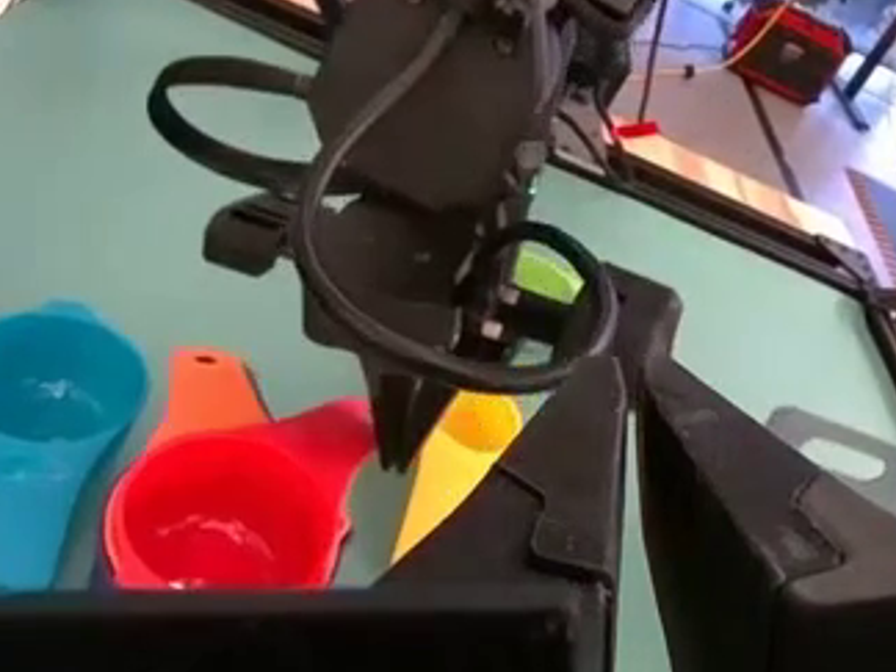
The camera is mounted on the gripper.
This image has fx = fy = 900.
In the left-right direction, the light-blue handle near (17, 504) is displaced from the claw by 20.4cm to the left.
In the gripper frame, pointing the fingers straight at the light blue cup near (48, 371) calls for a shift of 23.0cm to the left and 12.6cm down.
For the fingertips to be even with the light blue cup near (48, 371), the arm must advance 24.3cm.
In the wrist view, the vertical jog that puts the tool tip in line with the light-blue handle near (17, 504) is 13.9cm down.
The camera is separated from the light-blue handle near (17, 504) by 31.6cm.
